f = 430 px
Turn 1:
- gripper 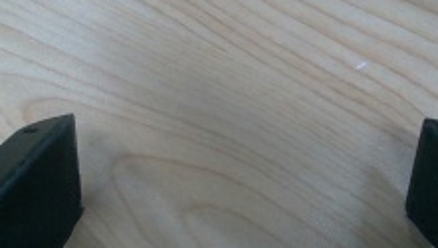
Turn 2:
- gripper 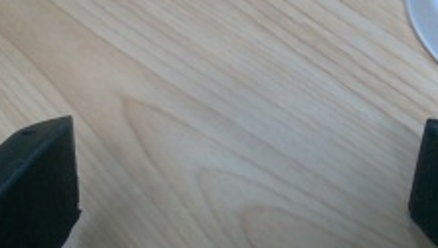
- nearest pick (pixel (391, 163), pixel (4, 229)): pixel (4, 229)
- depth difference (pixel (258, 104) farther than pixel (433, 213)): 34 mm
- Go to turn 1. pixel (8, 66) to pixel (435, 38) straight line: 123 mm
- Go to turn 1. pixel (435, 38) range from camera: 128 mm
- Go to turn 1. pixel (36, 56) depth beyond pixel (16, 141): 44 mm
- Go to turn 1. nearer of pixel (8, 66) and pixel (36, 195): pixel (36, 195)
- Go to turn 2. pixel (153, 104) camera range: 122 mm
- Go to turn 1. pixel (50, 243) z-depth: 76 mm
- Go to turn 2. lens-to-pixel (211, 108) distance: 120 mm
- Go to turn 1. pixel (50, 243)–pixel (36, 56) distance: 64 mm
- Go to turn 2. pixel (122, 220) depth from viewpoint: 105 mm
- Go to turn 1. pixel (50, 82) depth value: 117 mm
